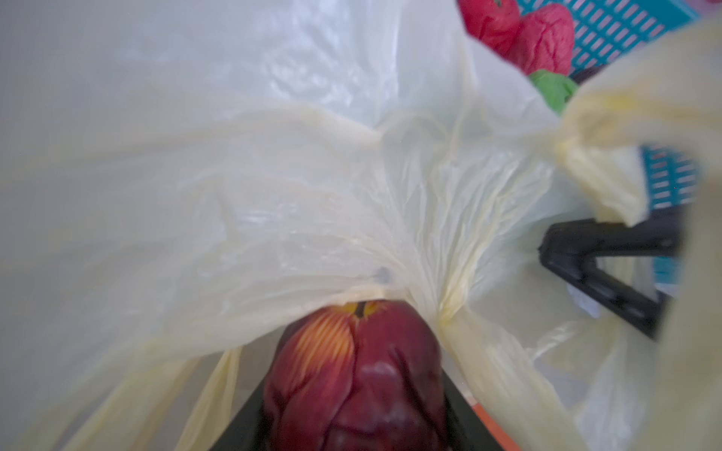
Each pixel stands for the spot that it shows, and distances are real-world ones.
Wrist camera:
**How much distance lies between the spot at (552, 50) and the spot at (459, 400), point to point?**
284 millimetres

**What depth would a depth sensor at the camera report for the spot at (238, 402)?**
113 millimetres

**Which is farther away in this picture, the spot at (552, 50) or the spot at (459, 400)?**
the spot at (552, 50)

**Give me the range from the camera to the spot at (436, 432).**
67 millimetres

**How far away from the viewer does the spot at (284, 365) sit?**
73 millimetres

**Estimate the distance between the camera and the spot at (454, 417).**
67 millimetres

**What's the camera depth reading for the spot at (451, 388)?**
78 millimetres

